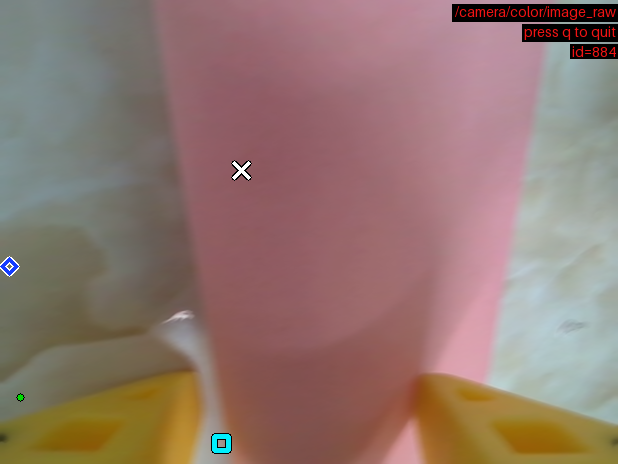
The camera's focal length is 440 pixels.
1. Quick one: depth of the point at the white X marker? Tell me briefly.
7.7 centimeters or so.
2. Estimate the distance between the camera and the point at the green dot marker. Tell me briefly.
7.7 centimeters or so.
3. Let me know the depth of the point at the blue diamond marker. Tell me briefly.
Roughly 6.8 centimeters.
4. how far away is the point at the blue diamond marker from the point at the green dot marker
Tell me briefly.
Just about 2.6 centimeters.
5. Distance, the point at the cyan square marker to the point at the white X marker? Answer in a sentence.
They're about 6.6 centimeters apart.
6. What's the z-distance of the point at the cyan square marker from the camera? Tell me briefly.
Looks like 10.2 centimeters.
